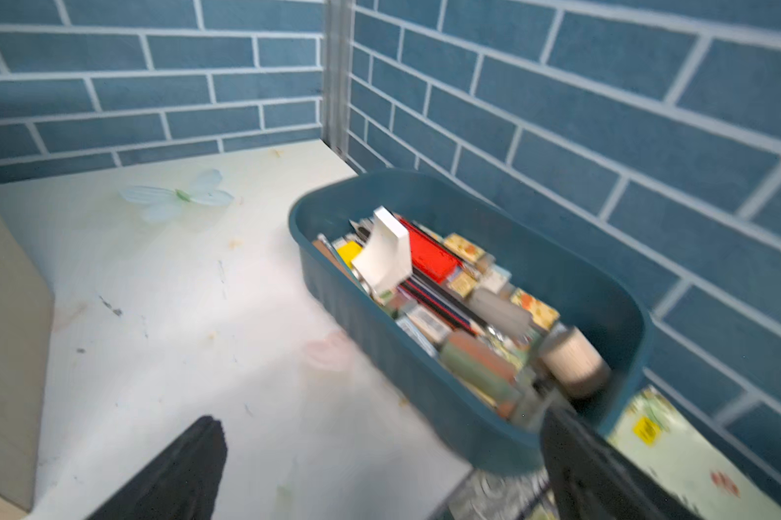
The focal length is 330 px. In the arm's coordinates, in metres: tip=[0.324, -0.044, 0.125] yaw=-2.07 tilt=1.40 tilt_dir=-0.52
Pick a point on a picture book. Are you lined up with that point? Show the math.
Picture book: at (665, 445)
Spot straight below the gripper: below the picture
Offset right in the picture ≈ 0.195 m
Offset up in the picture ≈ 0.047 m
Picture right, in the arm's axes = (cos(yaw), sin(yaw)) = (cos(-2.07), sin(-2.07)) = (-0.479, -0.878)
Picture up, in the arm's axes = (-sin(yaw), cos(yaw)) = (0.878, -0.479)
Move = offset right · picture right + offset up · picture up = 0.195 · (-0.479, -0.878) + 0.047 · (0.878, -0.479) = (-0.052, -0.194) m
New position = tip + move = (0.324, -0.044) + (-0.052, -0.194) = (0.272, -0.238) m
Distance to move = √((-0.052)² + (-0.194)²) = 0.201 m
Lined up (within 0.02 m)? 0.201 ≥ 0.02, so no
